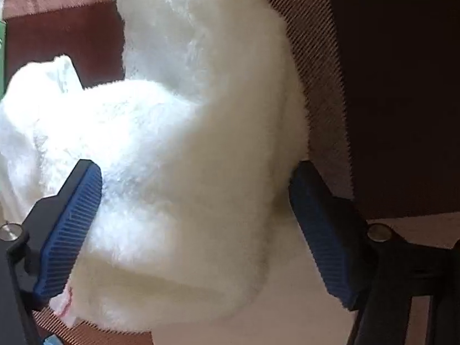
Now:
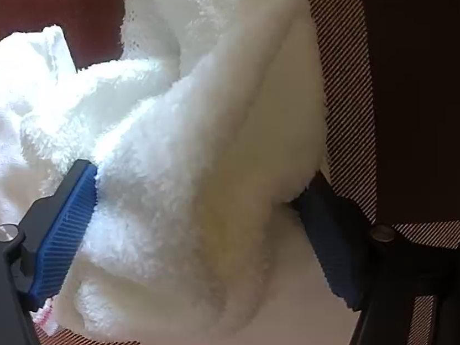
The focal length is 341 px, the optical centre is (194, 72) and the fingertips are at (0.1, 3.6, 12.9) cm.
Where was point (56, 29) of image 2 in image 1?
[65, 58]
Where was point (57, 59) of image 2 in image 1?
[67, 84]
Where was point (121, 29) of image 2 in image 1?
[122, 56]
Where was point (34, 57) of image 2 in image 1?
[47, 82]
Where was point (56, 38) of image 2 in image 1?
[66, 66]
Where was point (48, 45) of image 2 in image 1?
[59, 72]
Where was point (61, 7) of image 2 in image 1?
[69, 37]
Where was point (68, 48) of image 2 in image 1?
[76, 74]
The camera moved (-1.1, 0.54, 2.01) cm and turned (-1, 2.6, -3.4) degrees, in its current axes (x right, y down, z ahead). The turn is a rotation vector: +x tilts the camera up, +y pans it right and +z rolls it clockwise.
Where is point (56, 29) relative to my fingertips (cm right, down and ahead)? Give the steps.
Match in image 1: (65, 58)
Lens distortion: too large to triangulate
Depth ≈ 14.5 cm
Right of the camera ≈ -6.2 cm
Down from the camera ≈ -2.0 cm
Offset = (right, down, depth) - fingertips = (-6.2, -2.0, 14.5) - (0.1, 3.6, 12.9) = (-6.3, -5.6, 1.6) cm
Is that point where the fingertips would close? no
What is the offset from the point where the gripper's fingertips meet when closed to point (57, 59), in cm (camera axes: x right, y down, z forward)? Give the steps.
Match in image 1: (67, 84)
Lens distortion: too large to triangulate
Depth ≈ 14.0 cm
Right of the camera ≈ -5.9 cm
Down from the camera ≈ -0.5 cm
Offset = (right, down, depth) - fingertips = (-5.9, -0.5, 14.0) - (0.1, 3.6, 12.9) = (-6.0, -4.1, 1.1) cm
Is that point where the fingertips would close? no
